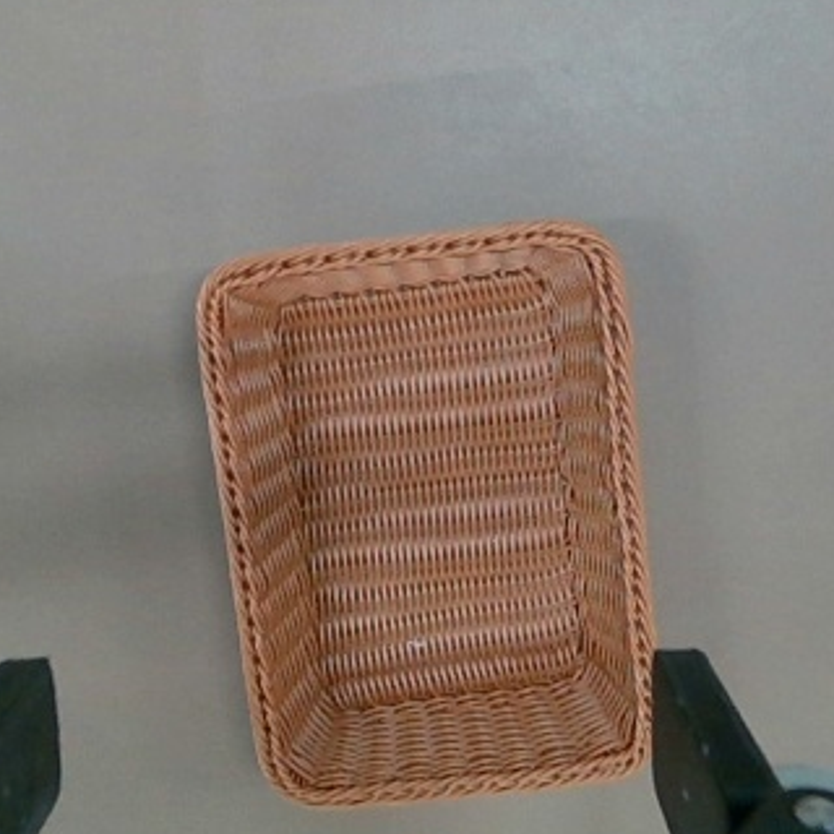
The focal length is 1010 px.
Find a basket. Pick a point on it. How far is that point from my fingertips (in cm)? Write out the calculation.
Where the fingertips would meet: at (356, 671), depth ≈ 16.4 cm
Basket: at (426, 428), depth ≈ 64.0 cm
Ahead = object depth − fingertip depth = 64.0 − 16.4 = 47.6 cm
Right of the fingertips ≈ 1.3 cm
Down from the fingertips ≈ 1.9 cm
Distance = √(ahead² + right² + down²) = √(47.6² + 1.3² + 1.9²) = 47.7 cm
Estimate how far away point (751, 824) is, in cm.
10.7
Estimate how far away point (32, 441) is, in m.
0.65
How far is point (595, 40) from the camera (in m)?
0.61
